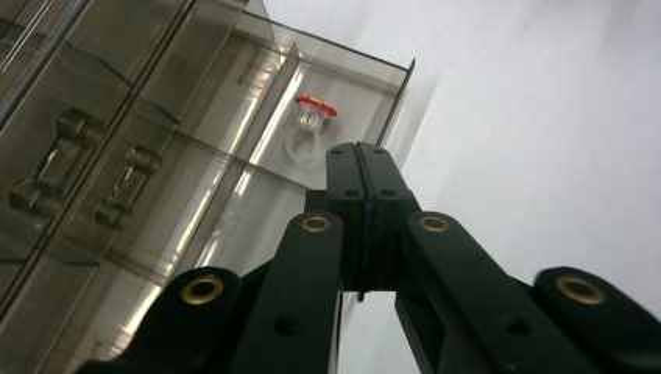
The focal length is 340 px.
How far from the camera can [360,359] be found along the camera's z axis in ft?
0.547

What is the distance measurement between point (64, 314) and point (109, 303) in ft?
0.082

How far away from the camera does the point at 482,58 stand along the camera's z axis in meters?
0.198

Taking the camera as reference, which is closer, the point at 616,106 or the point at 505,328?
the point at 505,328

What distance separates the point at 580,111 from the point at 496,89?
0.151 feet

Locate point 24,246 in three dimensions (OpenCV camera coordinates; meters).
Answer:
(-0.102, 0.020, 0.112)

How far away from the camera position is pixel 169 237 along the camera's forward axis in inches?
7.44

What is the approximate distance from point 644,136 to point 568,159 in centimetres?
4.2

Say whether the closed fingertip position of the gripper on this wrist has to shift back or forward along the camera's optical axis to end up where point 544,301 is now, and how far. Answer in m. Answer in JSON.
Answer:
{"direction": "back", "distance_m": 0.057}

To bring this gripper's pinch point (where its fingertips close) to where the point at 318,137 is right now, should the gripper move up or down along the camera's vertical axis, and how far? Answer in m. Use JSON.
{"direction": "up", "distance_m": 0.030}

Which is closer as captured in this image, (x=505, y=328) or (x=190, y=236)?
(x=505, y=328)

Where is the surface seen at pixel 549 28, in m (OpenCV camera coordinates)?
(0.129, -0.094, 0.198)

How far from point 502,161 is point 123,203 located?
18.4 cm

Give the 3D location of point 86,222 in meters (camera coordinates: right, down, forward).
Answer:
(-0.096, 0.014, 0.132)

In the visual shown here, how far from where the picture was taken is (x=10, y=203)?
0.102 metres

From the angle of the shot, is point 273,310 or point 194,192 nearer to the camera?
point 273,310

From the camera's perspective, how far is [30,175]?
0.103 metres

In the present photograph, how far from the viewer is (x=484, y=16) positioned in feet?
0.669

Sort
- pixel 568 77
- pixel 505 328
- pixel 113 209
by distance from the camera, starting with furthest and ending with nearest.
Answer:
pixel 568 77 → pixel 113 209 → pixel 505 328

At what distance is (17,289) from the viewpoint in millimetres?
116

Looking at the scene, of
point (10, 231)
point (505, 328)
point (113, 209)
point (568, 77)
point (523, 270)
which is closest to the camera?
point (505, 328)

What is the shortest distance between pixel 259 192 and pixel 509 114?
146 mm

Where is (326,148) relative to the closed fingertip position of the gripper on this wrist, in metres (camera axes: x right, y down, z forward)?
(-0.012, -0.024, 0.082)

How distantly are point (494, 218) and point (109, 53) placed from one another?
184mm

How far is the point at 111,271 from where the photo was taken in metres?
0.156

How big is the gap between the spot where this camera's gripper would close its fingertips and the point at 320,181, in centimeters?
7.9

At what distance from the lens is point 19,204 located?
4.04 inches
